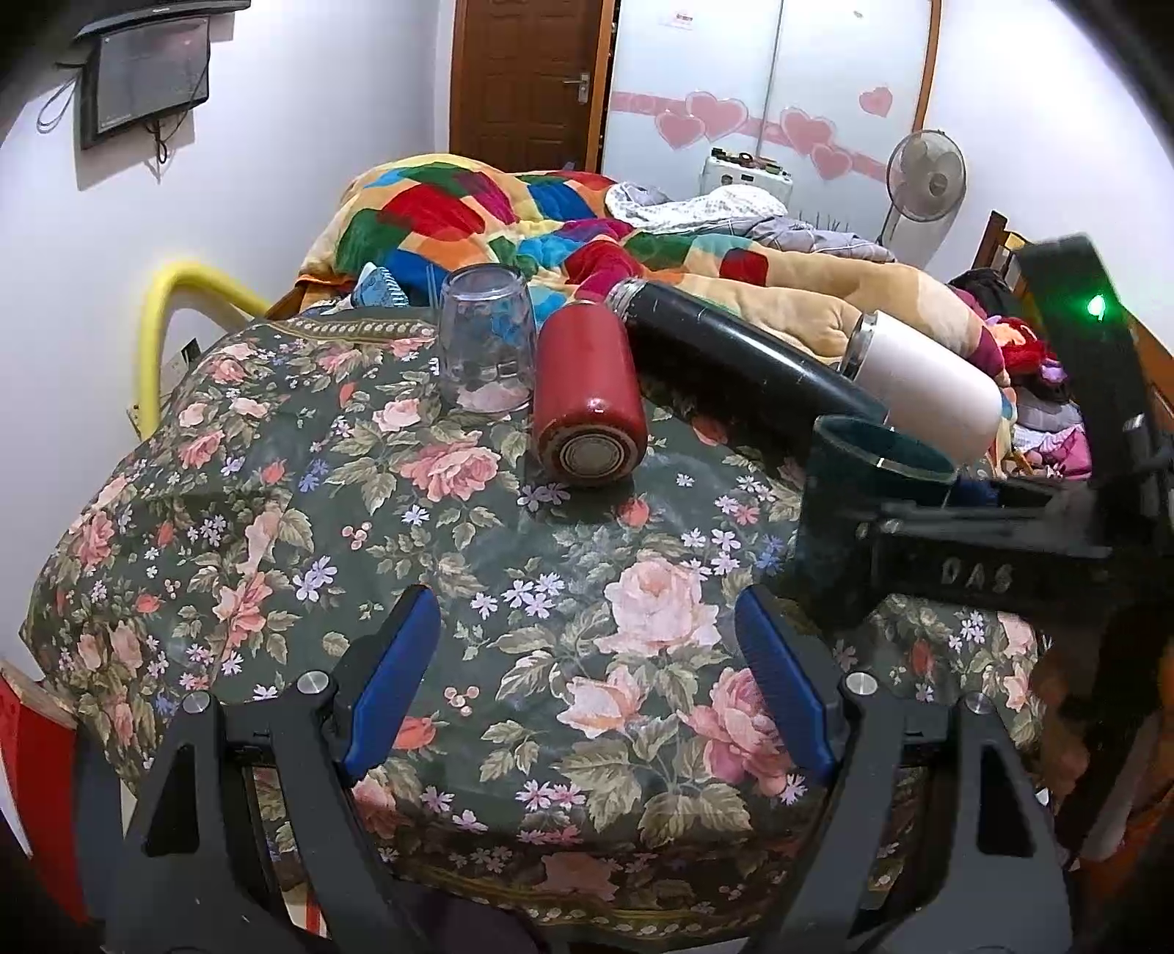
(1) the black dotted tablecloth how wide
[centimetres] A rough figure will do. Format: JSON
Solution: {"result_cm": null}
